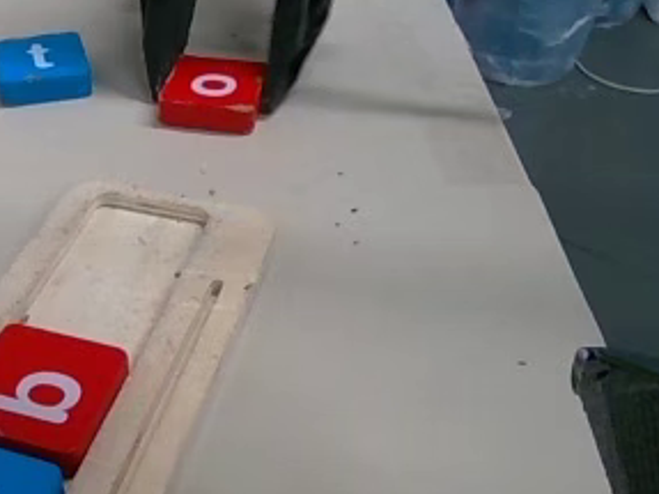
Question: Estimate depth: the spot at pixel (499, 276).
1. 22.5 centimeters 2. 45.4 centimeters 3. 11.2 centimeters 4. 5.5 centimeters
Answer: 1.

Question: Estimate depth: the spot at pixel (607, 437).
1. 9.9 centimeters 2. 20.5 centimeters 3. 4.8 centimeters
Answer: 1.

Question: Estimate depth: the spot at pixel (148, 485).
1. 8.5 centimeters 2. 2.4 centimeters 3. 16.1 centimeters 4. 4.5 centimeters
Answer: 3.

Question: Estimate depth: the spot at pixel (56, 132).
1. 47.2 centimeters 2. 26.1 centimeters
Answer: 2.

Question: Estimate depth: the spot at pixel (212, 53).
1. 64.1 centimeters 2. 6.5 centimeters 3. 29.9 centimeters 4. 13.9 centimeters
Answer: 3.

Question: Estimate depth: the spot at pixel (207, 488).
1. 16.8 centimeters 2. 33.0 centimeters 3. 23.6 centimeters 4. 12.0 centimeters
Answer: 1.

